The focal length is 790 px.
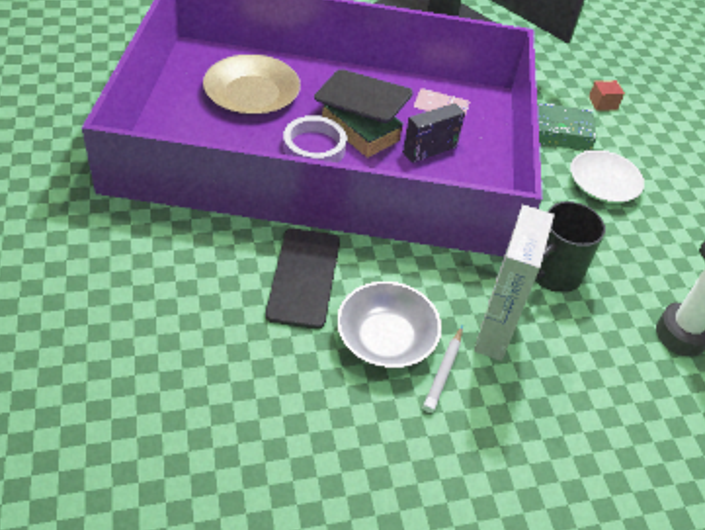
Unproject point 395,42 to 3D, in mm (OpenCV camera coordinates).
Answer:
(72, -374, 1318)

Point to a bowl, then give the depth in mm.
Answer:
(606,176), 1230 mm

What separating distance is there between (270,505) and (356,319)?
25.6cm

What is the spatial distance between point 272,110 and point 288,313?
37.9 cm

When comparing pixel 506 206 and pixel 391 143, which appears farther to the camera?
pixel 391 143

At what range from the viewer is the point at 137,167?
1.067m

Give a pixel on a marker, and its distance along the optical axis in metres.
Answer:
[442, 372], 0.960 metres

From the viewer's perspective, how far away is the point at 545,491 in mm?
887

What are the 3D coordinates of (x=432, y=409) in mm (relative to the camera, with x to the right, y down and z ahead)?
(94, 168, 930)

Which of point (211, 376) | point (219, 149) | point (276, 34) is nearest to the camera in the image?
point (211, 376)

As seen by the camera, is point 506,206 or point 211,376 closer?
point 211,376

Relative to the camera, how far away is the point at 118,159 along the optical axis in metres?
1.060

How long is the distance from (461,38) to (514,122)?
6.57 inches

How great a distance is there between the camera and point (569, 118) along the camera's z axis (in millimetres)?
1277

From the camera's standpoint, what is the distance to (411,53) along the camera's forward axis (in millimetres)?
1332

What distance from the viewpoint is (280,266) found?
3.448ft

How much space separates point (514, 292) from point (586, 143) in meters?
0.473

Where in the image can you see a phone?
(303, 278)

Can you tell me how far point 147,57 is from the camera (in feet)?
3.990

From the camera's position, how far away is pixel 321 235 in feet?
3.585
